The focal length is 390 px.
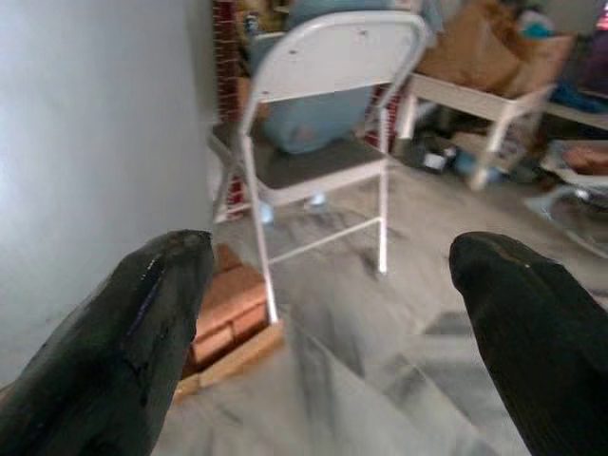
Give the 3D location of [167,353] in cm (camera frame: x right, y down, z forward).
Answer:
(-2.6, 2.5, 7.3)

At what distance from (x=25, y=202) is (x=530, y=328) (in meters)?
0.619

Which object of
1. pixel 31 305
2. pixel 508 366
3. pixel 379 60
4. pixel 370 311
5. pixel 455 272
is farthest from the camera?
pixel 370 311

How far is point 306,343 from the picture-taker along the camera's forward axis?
97.1cm

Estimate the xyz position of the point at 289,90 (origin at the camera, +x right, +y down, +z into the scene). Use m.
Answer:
(-0.028, -0.259, 0.755)

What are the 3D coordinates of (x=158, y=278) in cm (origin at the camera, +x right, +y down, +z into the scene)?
(-2.6, 1.0, 7.0)

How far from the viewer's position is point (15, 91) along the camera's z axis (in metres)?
0.465

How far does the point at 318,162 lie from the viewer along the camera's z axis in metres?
0.945

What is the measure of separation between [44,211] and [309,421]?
2.120 feet

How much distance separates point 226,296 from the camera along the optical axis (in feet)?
2.763

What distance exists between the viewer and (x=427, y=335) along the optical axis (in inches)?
39.87

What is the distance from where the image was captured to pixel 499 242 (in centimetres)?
8.9

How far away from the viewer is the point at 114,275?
0.071 meters

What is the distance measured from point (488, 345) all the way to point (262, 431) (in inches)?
33.03

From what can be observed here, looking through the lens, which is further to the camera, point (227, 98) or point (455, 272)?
point (227, 98)

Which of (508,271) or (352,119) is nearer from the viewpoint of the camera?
(508,271)

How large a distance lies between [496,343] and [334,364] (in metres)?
0.907

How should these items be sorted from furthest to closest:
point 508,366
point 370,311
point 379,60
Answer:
point 370,311 → point 379,60 → point 508,366

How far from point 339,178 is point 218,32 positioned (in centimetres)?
54.8

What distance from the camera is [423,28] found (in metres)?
0.792

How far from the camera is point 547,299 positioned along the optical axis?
68 mm

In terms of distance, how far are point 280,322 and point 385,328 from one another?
11.38 inches

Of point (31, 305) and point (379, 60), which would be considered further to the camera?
point (379, 60)
